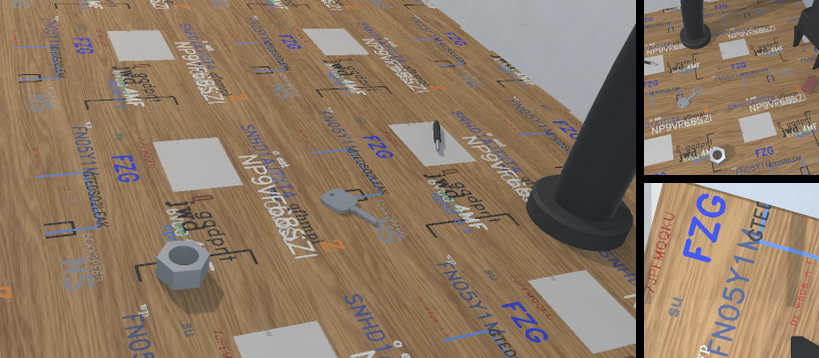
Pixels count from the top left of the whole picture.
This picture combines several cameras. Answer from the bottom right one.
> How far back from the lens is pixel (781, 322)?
Approximately 156 millimetres.
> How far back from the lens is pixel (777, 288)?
Approximately 154 millimetres.
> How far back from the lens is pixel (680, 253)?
Approximately 149 millimetres.
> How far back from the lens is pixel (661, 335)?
Approximately 154 millimetres.
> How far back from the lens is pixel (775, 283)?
Approximately 154 millimetres.
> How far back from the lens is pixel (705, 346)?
Approximately 156 millimetres.
